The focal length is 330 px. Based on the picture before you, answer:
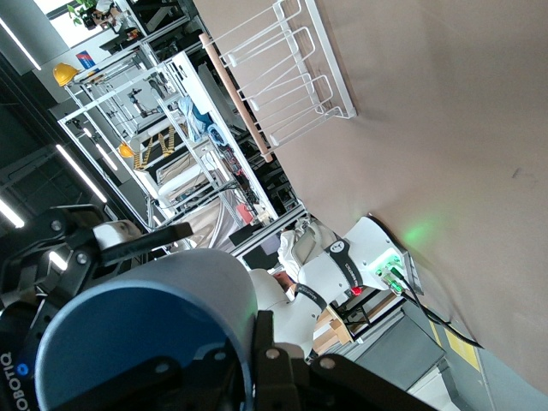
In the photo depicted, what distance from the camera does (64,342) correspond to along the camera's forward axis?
5.12 inches

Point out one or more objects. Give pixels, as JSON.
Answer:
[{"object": "cup holder", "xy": [282, 77]}]

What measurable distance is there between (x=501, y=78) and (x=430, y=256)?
18.42 inches

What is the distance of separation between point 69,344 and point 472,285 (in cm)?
68.9

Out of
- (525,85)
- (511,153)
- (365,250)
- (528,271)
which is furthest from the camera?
(365,250)

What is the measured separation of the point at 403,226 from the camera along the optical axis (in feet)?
2.48

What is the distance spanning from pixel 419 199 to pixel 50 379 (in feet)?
2.03

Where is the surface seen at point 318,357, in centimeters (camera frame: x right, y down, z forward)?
(1.4, 5.2, 11.4)

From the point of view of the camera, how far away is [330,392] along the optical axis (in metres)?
0.10

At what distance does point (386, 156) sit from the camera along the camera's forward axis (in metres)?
0.64

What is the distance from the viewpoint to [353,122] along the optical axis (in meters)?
0.68

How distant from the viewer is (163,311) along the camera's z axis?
0.19 metres

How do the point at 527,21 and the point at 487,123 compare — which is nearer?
the point at 527,21

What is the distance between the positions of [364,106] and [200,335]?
20.79 inches

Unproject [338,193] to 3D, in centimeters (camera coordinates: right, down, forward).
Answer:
(19.6, -4.3, 104.3)

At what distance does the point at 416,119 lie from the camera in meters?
0.50

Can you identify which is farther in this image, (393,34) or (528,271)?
(528,271)

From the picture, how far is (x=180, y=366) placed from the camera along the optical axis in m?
0.11
